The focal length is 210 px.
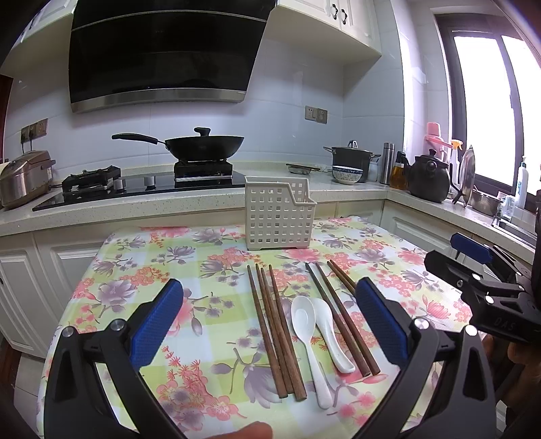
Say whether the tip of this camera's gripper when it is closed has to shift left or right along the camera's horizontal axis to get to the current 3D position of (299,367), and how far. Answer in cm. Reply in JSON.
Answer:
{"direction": "right", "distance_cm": 3.3}

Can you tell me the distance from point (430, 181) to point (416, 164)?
11.0 cm

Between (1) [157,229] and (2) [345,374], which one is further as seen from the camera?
(1) [157,229]

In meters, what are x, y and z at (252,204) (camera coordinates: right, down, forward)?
(-0.033, -0.035, 0.408)

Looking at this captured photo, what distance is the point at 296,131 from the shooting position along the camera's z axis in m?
1.18

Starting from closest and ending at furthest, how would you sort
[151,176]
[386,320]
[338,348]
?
[386,320]
[338,348]
[151,176]

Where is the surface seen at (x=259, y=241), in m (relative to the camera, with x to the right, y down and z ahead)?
(-0.021, 0.041, 0.443)

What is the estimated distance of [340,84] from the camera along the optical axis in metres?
1.18

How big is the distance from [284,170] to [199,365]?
1.06 m

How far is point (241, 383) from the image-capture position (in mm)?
166

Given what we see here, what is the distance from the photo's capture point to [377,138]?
3.457 ft

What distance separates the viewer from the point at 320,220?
66.3 centimetres

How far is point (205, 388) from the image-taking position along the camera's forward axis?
153mm

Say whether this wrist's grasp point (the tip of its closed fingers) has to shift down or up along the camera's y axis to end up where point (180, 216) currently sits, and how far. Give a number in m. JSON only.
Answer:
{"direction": "up", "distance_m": 0.050}

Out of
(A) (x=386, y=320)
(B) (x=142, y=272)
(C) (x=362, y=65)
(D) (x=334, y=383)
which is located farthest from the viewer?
(C) (x=362, y=65)

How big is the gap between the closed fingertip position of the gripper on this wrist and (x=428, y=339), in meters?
0.10

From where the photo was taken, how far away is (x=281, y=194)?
1.345 feet

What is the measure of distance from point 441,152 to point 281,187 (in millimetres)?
963

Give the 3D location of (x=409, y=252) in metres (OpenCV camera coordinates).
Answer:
(0.367, 0.080, 0.454)

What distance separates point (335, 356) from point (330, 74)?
1.53 metres

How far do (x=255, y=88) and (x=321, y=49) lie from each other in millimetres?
536

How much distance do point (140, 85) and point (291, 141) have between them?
900 millimetres

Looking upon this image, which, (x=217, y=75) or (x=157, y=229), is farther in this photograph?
(x=217, y=75)

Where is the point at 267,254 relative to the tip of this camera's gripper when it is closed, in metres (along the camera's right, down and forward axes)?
(-0.004, 0.032, 0.304)

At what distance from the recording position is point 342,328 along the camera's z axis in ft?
0.79

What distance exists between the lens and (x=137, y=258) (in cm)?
37.1

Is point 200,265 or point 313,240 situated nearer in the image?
point 200,265
